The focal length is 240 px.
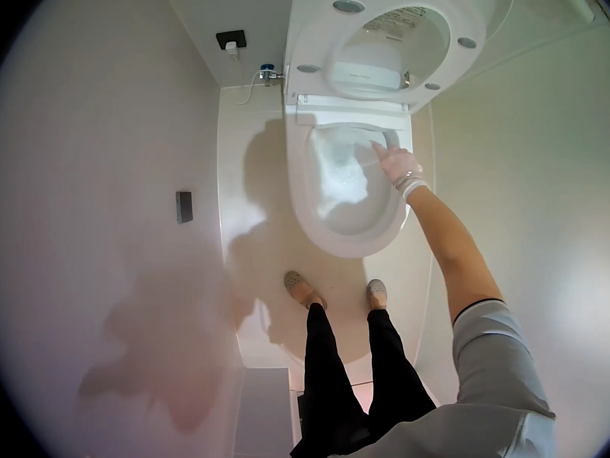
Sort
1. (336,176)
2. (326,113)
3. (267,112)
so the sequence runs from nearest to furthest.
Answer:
(326,113) → (336,176) → (267,112)

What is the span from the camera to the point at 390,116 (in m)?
0.580

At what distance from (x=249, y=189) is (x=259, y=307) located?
0.561 m

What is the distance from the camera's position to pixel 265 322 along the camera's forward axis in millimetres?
1105

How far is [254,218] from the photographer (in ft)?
3.327

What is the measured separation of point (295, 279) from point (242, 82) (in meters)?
0.937

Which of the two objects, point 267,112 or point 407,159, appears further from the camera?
point 267,112

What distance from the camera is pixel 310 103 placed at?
537mm

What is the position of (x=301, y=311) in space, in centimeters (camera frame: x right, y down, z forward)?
(-1.9, 39.8, 108.3)

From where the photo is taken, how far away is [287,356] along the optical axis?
1153 mm

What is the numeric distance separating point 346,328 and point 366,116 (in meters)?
1.025

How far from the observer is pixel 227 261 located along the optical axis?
1.028 meters

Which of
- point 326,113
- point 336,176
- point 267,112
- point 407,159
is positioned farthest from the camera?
point 267,112

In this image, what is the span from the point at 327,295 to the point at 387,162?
0.780 metres

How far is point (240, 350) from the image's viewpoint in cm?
114.7

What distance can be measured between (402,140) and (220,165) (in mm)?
750

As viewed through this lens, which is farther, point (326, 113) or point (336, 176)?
point (336, 176)

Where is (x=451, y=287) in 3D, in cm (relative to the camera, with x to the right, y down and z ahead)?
(20.4, 8.4, 27.6)

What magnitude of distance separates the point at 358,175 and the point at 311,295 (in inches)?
22.58

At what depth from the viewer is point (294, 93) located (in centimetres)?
49.4

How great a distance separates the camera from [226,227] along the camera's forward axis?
39.58 inches

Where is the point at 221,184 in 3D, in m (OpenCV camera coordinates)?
(-0.376, -0.196, 0.987)
